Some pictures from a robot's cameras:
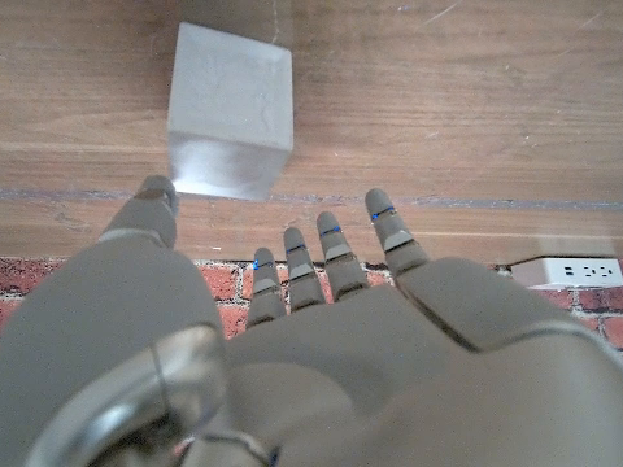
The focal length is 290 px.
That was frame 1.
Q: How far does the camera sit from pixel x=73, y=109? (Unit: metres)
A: 0.162 m.
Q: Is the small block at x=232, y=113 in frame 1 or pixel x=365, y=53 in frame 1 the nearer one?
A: The small block at x=232, y=113 in frame 1.
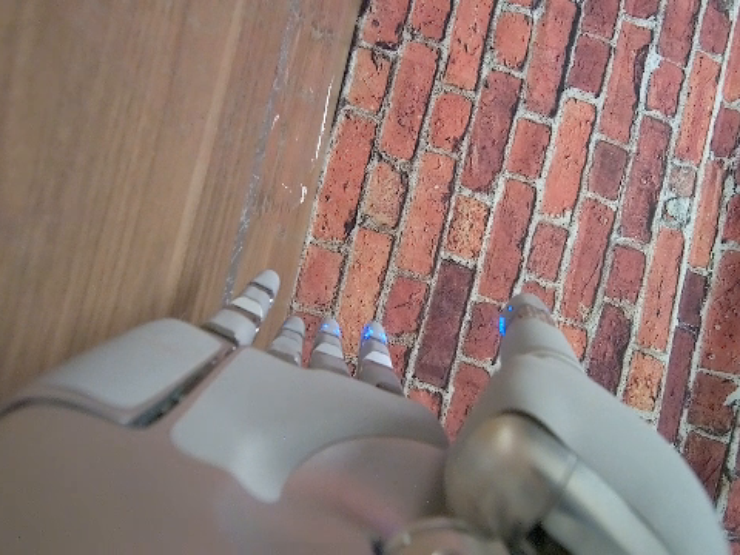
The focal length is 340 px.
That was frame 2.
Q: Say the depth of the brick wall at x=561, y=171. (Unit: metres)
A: 0.560 m.
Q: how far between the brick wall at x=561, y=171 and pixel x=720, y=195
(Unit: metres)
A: 0.305 m.
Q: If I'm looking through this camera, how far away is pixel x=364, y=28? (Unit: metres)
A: 0.548 m.
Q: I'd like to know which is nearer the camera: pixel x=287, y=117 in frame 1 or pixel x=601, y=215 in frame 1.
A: Pixel x=287, y=117 in frame 1.
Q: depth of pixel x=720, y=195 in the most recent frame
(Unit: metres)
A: 0.606 m.
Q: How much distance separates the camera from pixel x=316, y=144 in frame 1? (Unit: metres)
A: 0.214 m.
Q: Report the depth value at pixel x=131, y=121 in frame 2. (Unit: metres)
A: 0.130 m.
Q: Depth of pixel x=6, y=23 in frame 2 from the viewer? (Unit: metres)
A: 0.084 m.
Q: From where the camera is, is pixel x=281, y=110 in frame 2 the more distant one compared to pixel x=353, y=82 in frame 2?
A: No.
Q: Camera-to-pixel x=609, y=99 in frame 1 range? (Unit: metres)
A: 0.198 m.
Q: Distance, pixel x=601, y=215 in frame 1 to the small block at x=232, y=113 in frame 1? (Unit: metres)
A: 0.455 m.
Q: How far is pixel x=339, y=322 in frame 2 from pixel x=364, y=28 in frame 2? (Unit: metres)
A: 0.426 m.
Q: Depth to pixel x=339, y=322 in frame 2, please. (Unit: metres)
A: 0.521 m.
